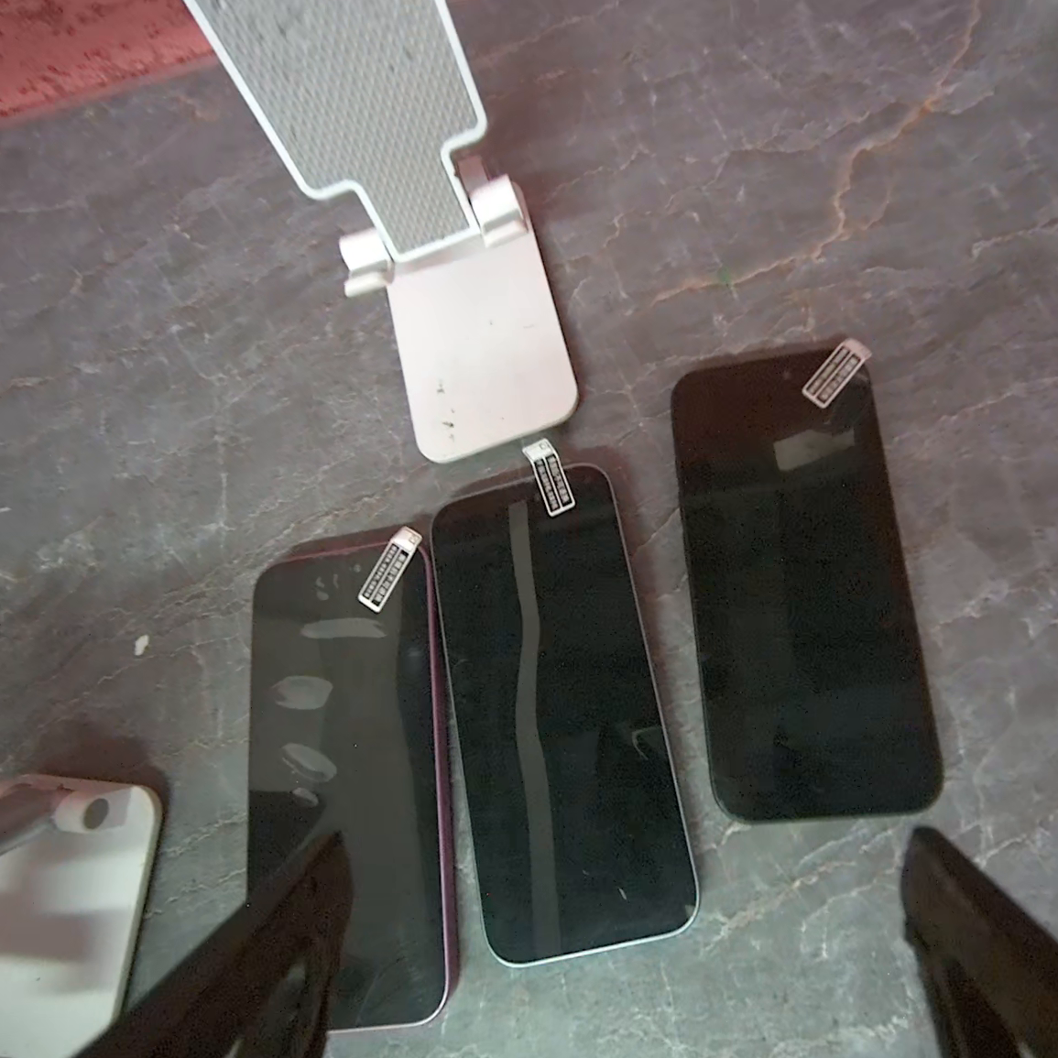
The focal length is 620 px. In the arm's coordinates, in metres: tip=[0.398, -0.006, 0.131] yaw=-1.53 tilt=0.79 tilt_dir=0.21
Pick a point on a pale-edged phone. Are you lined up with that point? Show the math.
Pale-edged phone: pixel (565, 716)
Spot straight below the gripper: (675, 806)
Gap right in the picture ≈ -0.037 m
Gap up in the picture ≈ 0.026 m
Picture right, in the arm's axes = (cos(yaw), sin(yaw)) = (cos(-1.53), sin(-1.53)) = (0.041, -0.999)
Picture up, in the arm's axes = (-sin(yaw), cos(yaw)) = (0.999, 0.041)
Move = gap right * picture right + gap up * picture up = -0.037 * (0.041, -0.999) + 0.026 * (0.999, 0.041) = (0.024, 0.038) m
New position = tip + move = (0.398, -0.006) + (0.024, 0.038) = (0.422, 0.032) m
Distance to move = sqrt(0.024^2 + 0.038^2) = 0.045 m
Lined up (within 0.02 m)? 0.045 >= 0.02, so no
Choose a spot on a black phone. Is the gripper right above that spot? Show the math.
Black phone: pixel (803, 594)
Spot straight below the gripper: (675, 806)
Gap right in the picture ≈ 0.045 m
Gap up in the picture ≈ 0.062 m
Picture right, in the arm's axes = (cos(yaw), sin(yaw)) = (cos(-1.53), sin(-1.53)) = (0.041, -0.999)
Picture up, in the arm's axes = (-sin(yaw), cos(yaw)) = (0.999, 0.041)
Move = gap right * picture right + gap up * picture up = 0.045 * (0.041, -0.999) + 0.062 * (0.999, 0.041) = (0.064, -0.042) m
New position = tip + move = (0.398, -0.006) + (0.064, -0.042) = (0.462, -0.048) m
Distance to move = sqrt(0.064^2 + (-0.042)^2) = 0.077 m
Lined up (within 0.02 m)? 0.077 >= 0.02, so no
